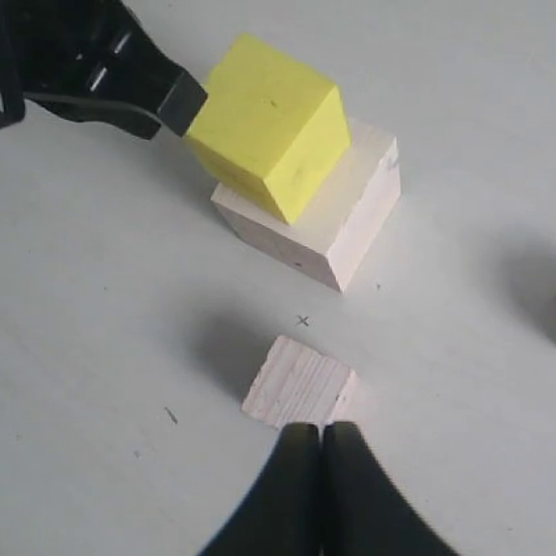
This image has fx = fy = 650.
How far off is the top cube at pixel (269, 132) from the hand's fingertips? 218 mm.
